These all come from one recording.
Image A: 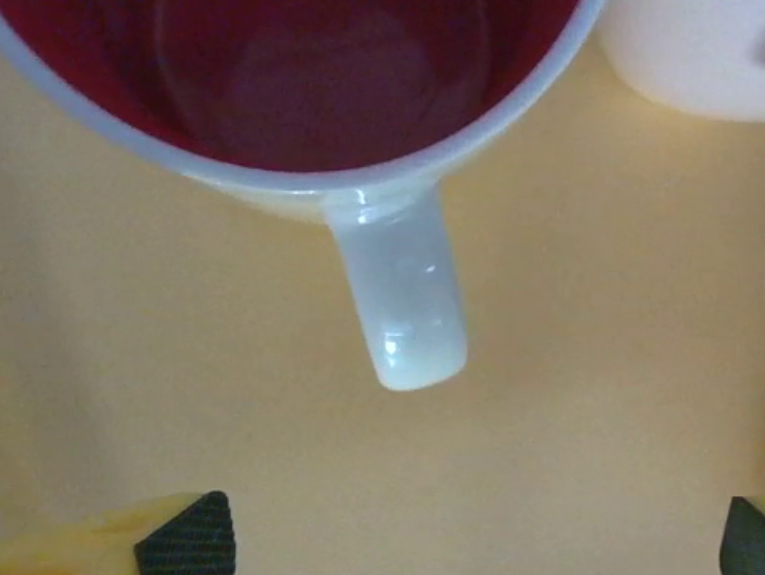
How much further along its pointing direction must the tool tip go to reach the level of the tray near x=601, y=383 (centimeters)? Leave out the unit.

6.4

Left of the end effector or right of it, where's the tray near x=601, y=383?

right

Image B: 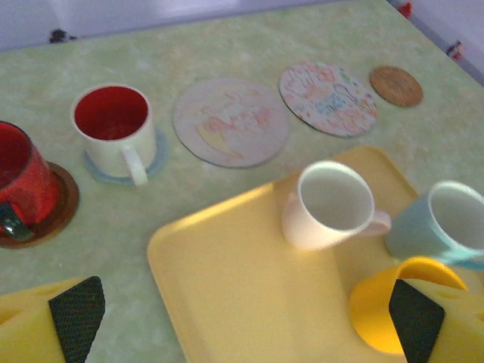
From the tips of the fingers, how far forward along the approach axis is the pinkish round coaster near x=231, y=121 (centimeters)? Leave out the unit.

37.7

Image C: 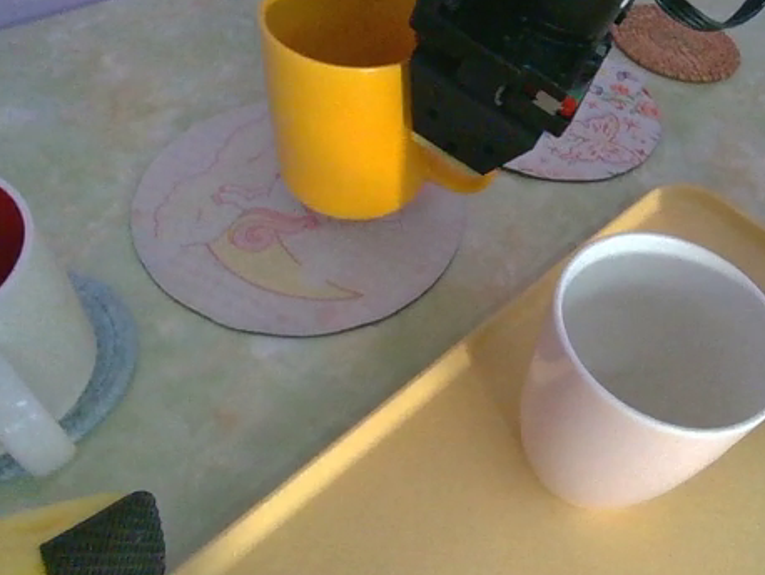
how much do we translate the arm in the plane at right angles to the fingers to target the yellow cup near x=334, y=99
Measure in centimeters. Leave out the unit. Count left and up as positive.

[5.9, 0.7]

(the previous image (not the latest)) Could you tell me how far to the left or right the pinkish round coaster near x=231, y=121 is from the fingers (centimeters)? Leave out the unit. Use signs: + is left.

2.5

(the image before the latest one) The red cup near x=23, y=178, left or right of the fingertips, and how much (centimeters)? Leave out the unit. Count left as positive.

20.3

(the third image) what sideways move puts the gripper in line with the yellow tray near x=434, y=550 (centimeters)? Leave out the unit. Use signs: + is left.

1.6

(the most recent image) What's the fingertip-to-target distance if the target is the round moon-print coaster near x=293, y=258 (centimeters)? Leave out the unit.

26.6

